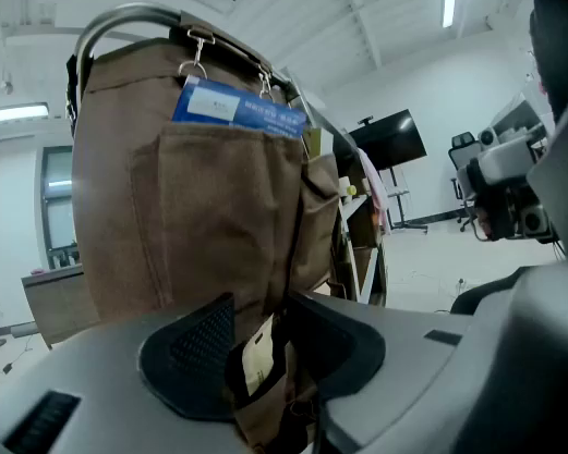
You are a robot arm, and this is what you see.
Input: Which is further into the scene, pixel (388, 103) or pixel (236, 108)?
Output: pixel (388, 103)
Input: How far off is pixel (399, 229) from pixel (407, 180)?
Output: 37.9 in
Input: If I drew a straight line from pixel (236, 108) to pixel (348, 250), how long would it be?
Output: 11.1 in
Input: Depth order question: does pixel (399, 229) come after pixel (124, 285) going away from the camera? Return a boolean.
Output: true
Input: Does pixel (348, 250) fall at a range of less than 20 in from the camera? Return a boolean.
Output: true
